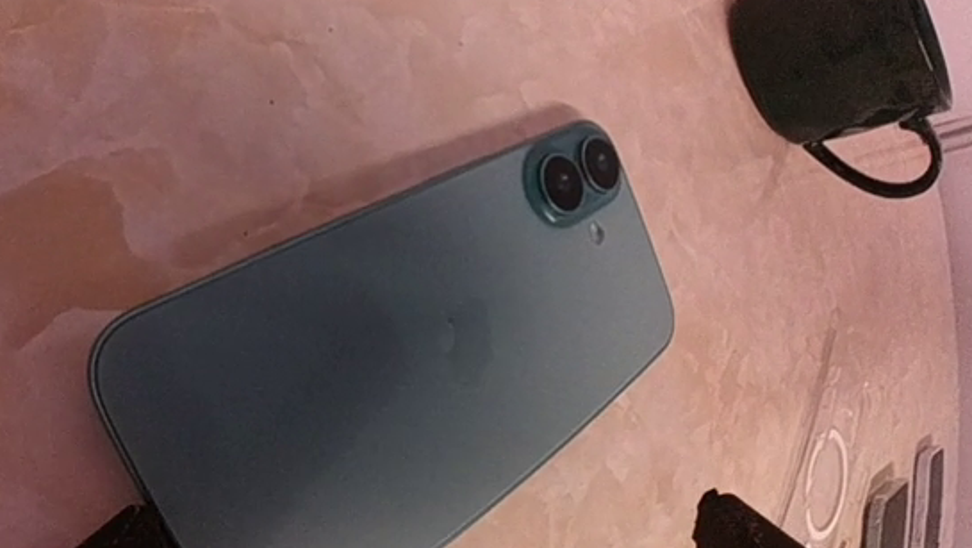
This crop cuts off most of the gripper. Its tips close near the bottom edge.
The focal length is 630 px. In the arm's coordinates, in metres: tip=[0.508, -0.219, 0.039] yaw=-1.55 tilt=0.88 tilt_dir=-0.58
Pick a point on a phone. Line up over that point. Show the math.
Phone: at (321, 407)
Going straight down, the gripper lands at: (361, 519)
Offset right in the picture ≈ -0.009 m
Offset up in the picture ≈ 0.022 m
Picture right, in the arm's axes = (cos(yaw), sin(yaw)) = (cos(-1.55), sin(-1.55)) = (0.021, -1.000)
Picture up, in the arm's axes = (-sin(yaw), cos(yaw)) = (1.000, 0.021)
Move = offset right · picture right + offset up · picture up = -0.009 · (0.021, -1.000) + 0.022 · (1.000, 0.021) = (0.022, 0.009) m
Target = tip + move = (0.508, -0.219) + (0.022, 0.009) = (0.530, -0.210) m
Distance to move = √(0.022² + 0.009²) = 0.024 m
Lined up already (within 0.02 m)? 0.024 ≥ 0.02, so no
